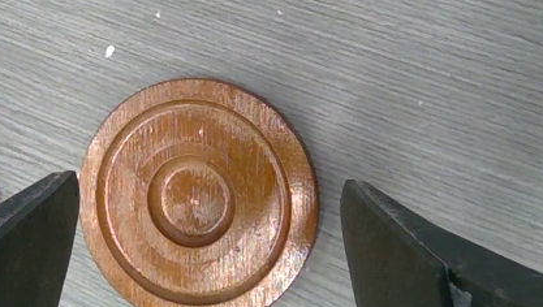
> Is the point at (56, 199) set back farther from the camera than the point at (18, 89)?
no
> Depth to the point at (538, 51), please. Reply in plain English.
0.226 m or so.
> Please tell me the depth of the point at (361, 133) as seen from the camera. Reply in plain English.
Roughly 0.240 m from the viewpoint.
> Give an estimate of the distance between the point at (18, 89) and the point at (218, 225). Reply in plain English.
About 0.123 m apart.
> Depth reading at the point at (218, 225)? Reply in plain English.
Around 0.246 m.
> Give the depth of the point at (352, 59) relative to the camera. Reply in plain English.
About 0.239 m.
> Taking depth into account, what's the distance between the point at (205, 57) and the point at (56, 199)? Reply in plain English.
About 0.135 m.
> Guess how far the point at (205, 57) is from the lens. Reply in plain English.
Maybe 0.251 m.
